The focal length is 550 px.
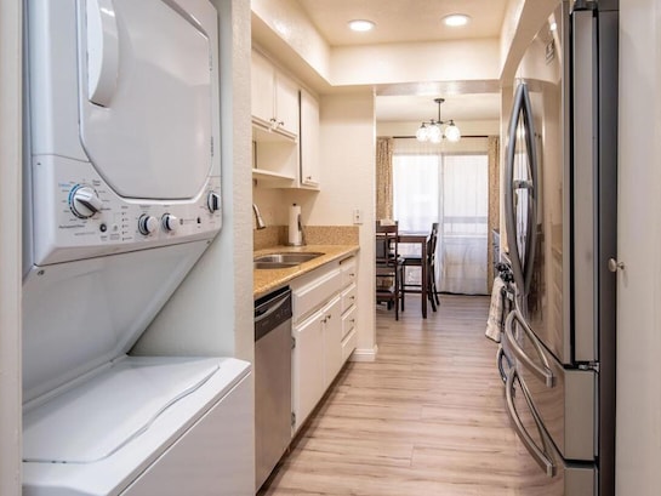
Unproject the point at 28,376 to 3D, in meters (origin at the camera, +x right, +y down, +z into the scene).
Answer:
(-0.61, 0.26, 1.10)

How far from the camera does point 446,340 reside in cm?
488

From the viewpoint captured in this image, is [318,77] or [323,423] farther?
[318,77]

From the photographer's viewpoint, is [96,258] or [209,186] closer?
[96,258]

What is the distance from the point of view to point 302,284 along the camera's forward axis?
8.59 feet

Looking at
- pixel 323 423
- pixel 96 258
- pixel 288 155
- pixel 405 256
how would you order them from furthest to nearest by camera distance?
1. pixel 405 256
2. pixel 288 155
3. pixel 323 423
4. pixel 96 258

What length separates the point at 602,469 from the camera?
5.03 ft

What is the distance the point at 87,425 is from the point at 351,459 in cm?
173

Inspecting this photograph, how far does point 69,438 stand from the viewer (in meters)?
0.99

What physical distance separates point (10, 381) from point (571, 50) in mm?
1509

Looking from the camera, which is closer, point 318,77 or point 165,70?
point 165,70

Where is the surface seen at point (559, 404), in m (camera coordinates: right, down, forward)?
(0.67, 0.45, 1.59)

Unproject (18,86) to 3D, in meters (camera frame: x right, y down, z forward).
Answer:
(-0.41, -0.21, 0.71)

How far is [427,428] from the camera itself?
115 inches

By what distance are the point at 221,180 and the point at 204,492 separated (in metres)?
0.81

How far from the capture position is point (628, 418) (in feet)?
4.28

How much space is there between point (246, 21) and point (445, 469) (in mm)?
2014

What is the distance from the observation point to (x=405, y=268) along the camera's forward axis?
24.9 feet

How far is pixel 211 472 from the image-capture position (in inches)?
48.1

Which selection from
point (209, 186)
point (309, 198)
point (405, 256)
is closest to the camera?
point (209, 186)

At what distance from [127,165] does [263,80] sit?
6.72 feet

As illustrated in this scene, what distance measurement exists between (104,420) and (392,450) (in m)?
1.85

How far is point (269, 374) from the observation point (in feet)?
6.89
